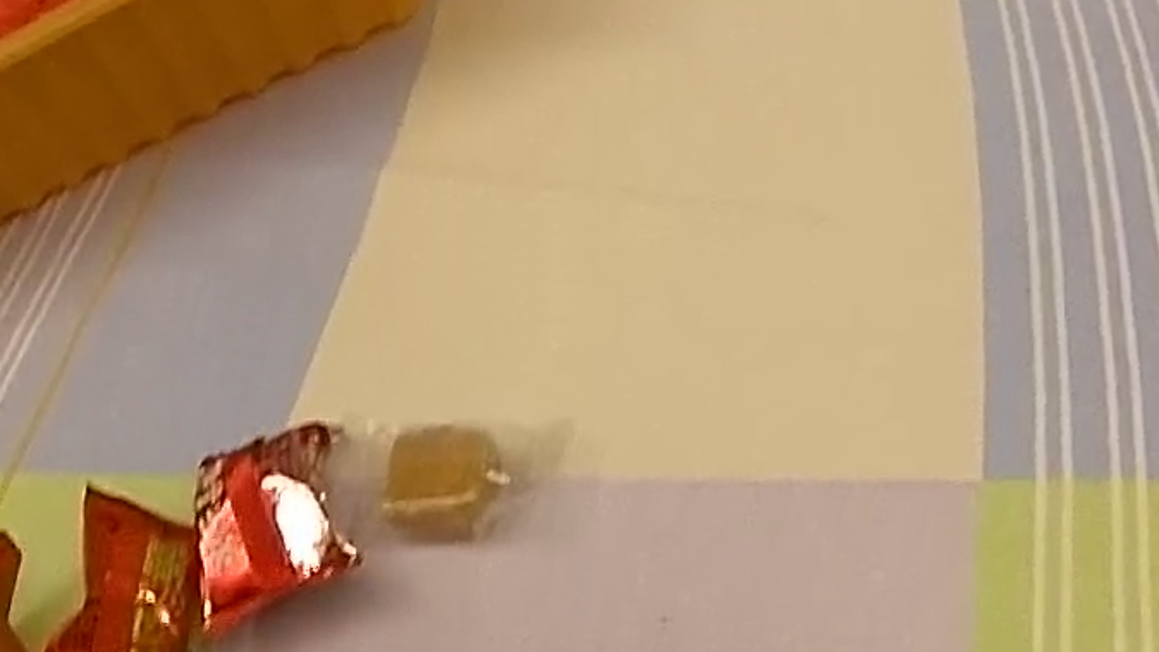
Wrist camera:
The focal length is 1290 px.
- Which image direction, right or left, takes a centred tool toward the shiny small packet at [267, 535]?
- Left
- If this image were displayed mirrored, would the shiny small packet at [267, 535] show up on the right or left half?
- Right
